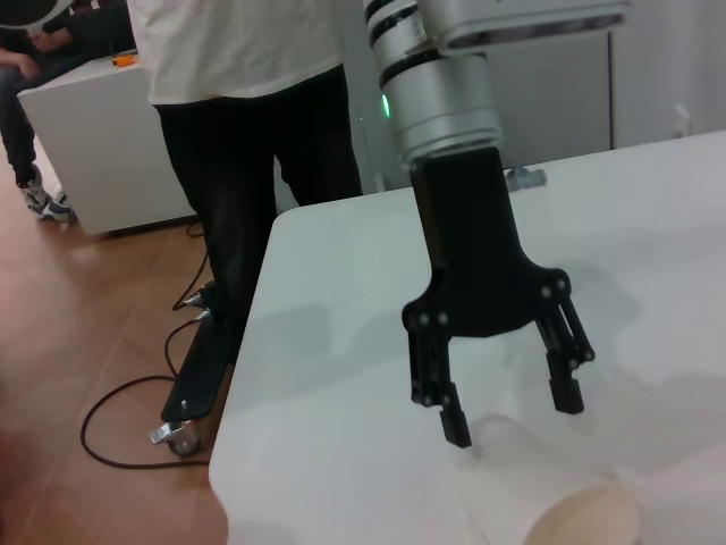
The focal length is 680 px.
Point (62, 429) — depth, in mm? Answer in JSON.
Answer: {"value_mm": 1782}
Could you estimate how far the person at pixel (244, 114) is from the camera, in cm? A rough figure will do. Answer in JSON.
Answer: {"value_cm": 128}
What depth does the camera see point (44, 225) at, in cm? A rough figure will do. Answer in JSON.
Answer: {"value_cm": 284}
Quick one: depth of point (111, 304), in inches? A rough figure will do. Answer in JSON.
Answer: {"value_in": 88}
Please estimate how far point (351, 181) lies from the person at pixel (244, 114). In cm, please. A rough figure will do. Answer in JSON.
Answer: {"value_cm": 29}
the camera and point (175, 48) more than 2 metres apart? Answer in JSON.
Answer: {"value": false}
